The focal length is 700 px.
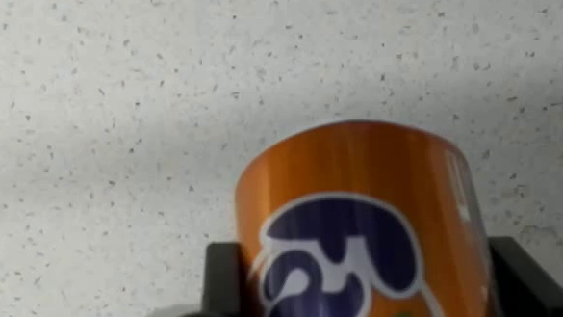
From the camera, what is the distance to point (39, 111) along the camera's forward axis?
1.069ft

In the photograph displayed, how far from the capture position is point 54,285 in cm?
35.8

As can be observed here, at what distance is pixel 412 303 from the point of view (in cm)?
13.3

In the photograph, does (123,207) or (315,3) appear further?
(123,207)

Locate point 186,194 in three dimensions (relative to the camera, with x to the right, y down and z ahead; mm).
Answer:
(-46, 17, 335)

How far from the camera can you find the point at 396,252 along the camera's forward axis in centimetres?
13.8

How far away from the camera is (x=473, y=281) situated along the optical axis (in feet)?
0.463

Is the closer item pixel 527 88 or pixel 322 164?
pixel 322 164

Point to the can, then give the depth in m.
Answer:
(359, 163), 0.149 m

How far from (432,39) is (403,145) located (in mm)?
163

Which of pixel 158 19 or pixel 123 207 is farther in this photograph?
pixel 123 207

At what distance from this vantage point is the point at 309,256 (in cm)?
14.0

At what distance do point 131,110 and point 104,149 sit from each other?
25 mm

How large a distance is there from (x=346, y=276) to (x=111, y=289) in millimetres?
247

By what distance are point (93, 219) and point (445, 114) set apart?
0.572ft

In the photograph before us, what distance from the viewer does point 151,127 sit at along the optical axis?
1.068 ft

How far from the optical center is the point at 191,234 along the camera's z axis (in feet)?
1.125

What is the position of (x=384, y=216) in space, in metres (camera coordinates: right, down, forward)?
(0.020, 0.012, 0.142)
